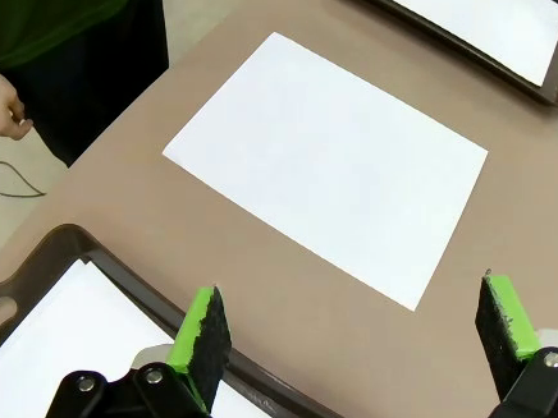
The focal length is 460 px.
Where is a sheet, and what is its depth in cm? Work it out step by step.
Position in the image: (364, 180)
Opposite edges: (214, 96), (452, 232)
Span in pixels = sqrt((452 - 214)**2 + (232 - 96)**2) = 274 px
Actual span ~ 29.3 cm
Depth = focal length * actual span / span in pixels = 460 * 29.3 / 274 = 49.2 cm
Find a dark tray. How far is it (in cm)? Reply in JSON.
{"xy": [259, 380], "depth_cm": 35.2}
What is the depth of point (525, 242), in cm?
47.2
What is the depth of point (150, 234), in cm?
41.2
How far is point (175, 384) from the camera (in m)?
0.09
